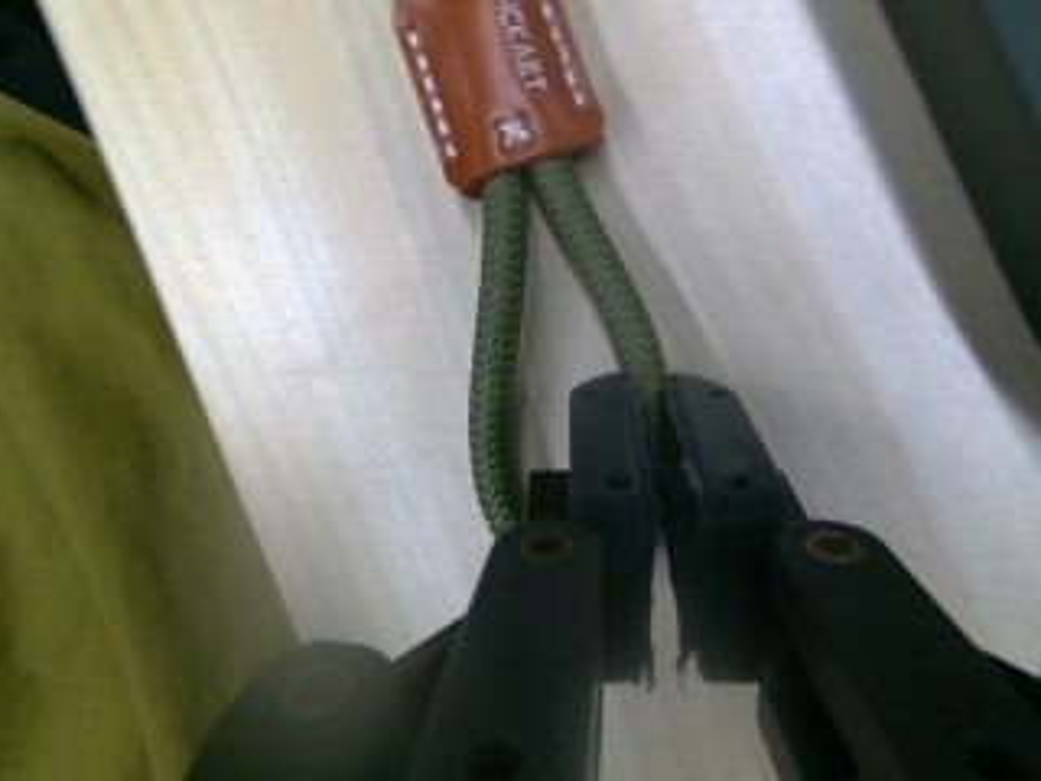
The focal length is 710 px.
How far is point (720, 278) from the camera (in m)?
0.11
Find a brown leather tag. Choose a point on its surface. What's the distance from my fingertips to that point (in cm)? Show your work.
Where the fingertips would meet: at (640, 431), depth ≈ 11.2 cm
Brown leather tag: at (496, 69), depth ≈ 10.6 cm
Ahead = object depth − fingertip depth = 10.6 − 11.2 = -0.6 cm
Right of the fingertips ≈ -2.2 cm
Down from the fingertips ≈ -5.5 cm
Distance = √(ahead² + right² + down²) = √((-0.6)² + (-2.2)² + (-5.5)²) = 6.0 cm
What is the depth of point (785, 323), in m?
0.11
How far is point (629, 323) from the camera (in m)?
0.10
